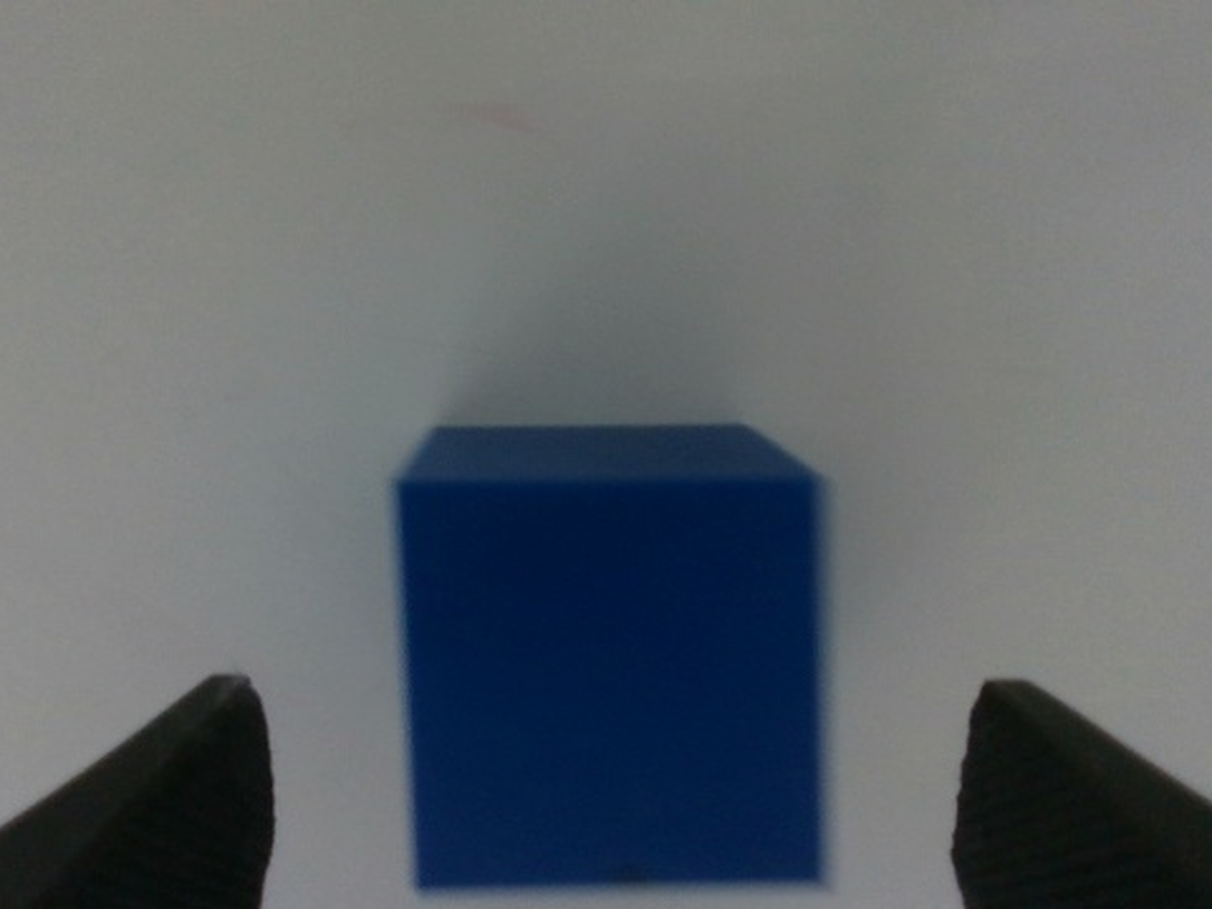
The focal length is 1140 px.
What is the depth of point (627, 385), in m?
0.174
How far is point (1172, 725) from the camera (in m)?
0.181
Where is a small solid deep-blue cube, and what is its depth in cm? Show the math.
Location: (612, 541)
Opposite edges: (408, 658), (817, 654)
Span in the image = √((817 - 408)² + (658 - 654)²) = 409 px
Real span ≈ 4.7 cm
Depth = focal length · real span / span in the image = 1140 · 4.7 / 409 = 13.1 cm
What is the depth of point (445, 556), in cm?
12.9
